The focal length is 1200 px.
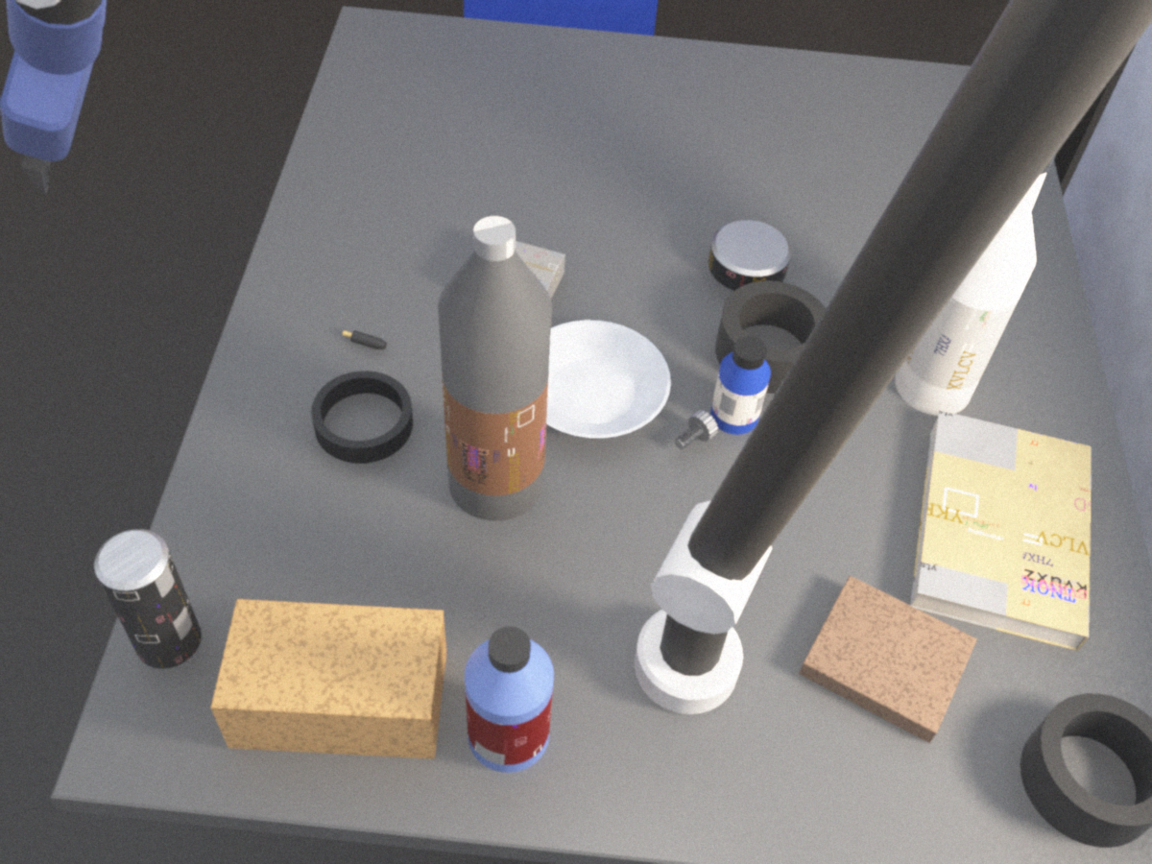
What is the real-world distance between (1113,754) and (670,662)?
14.51 inches

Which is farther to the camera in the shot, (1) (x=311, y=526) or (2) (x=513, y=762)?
(1) (x=311, y=526)

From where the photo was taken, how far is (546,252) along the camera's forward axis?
1.259 meters

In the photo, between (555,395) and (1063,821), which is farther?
(555,395)

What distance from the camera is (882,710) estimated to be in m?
0.975

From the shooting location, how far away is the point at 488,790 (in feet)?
3.054

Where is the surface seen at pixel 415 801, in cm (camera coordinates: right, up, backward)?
(-12.3, -28.3, -92.3)

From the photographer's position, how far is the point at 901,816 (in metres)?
0.934

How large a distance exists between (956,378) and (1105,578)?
223 millimetres

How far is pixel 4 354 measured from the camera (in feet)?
7.350

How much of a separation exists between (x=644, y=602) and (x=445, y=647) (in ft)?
0.579

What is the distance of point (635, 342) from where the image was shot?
119.9 centimetres

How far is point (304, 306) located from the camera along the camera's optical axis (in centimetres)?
123.3

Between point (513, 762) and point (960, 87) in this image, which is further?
point (513, 762)

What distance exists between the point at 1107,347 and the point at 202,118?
6.559ft

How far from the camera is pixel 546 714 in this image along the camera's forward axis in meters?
0.896

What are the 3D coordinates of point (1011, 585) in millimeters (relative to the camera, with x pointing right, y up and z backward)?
(376, -132, -1039)
